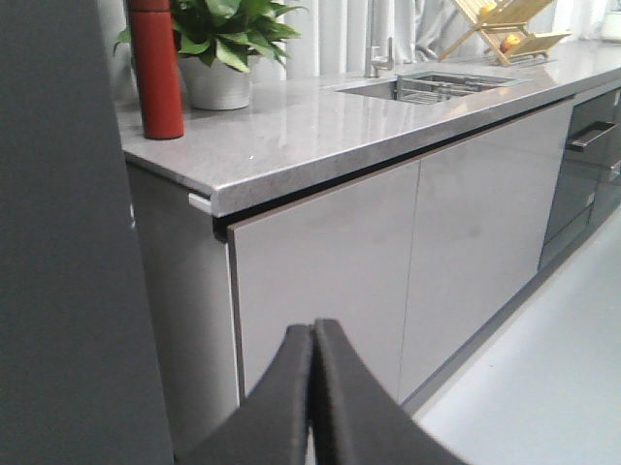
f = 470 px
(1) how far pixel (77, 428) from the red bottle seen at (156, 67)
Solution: 55.9 centimetres
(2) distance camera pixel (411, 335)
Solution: 124.6 centimetres
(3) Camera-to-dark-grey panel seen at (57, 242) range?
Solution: 45.8 centimetres
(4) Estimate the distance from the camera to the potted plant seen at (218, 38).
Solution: 96.5 centimetres
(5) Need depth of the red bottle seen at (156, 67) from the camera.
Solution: 80.0 centimetres
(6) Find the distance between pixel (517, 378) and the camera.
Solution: 165.7 centimetres
